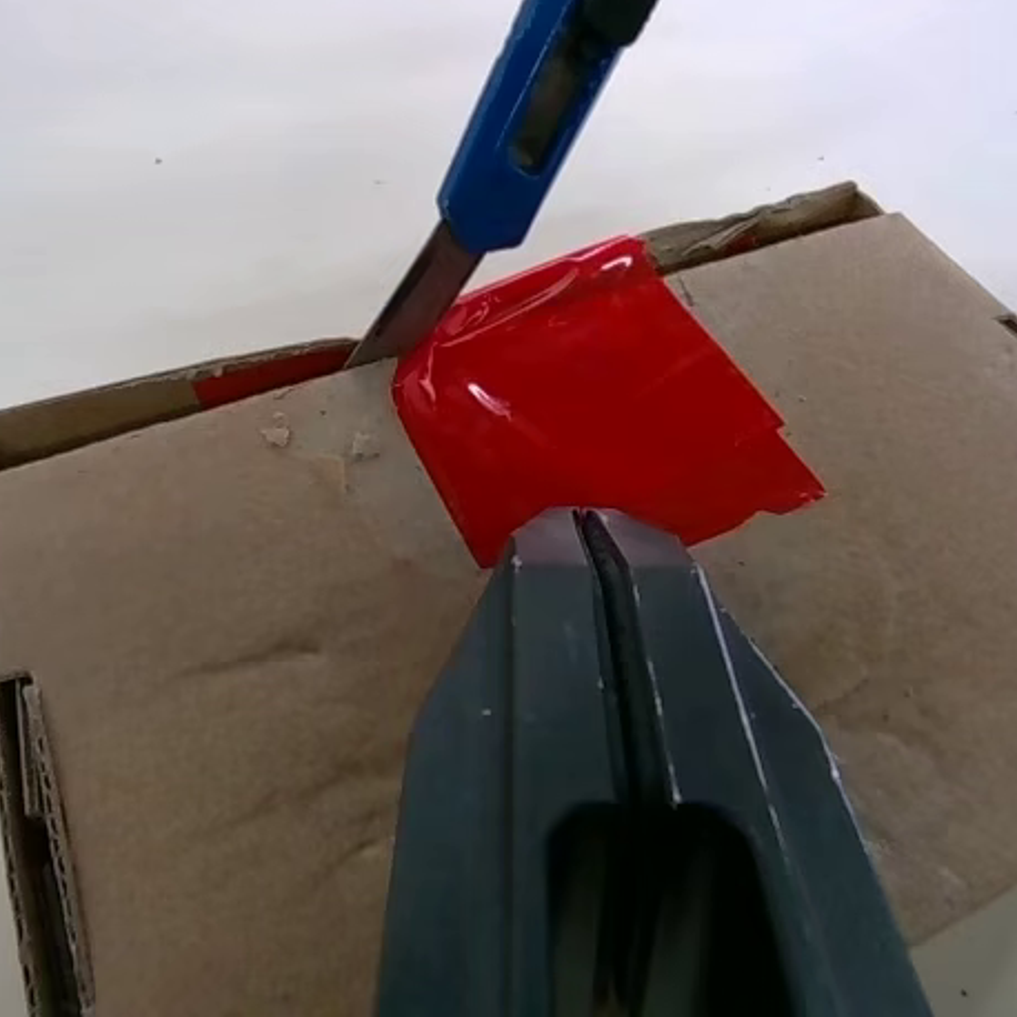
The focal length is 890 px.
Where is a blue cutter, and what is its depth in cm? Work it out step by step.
Position in the image: (589, 5)
Edge pixels: (464, 135), (553, 179)
Size in pixels = √((553 − 464)² + (179 − 135)²) = 99 px
Real size ≈ 1.1 cm
Depth = focal length × real size ÷ size in pixels = 890 × 1.1 ÷ 99 = 9.9 cm
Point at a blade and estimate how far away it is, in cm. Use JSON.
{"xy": [440, 272], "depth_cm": 11.2}
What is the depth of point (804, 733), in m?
0.07
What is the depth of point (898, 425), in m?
0.12
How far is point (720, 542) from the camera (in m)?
0.11
